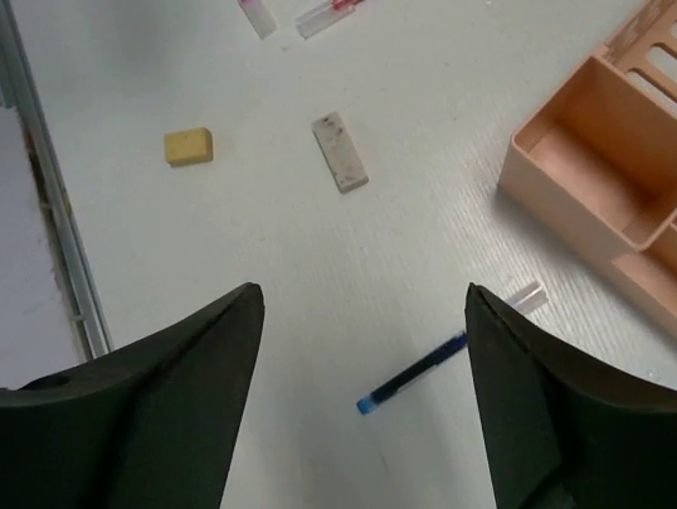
Which side of the frame should the arm head for if it wants to avoid the blue pen at column 530, row 297: right or left?
left

If you ran np.fliplr on the photo, which side would the blue pen at column 530, row 297 appear on, left or right?
left

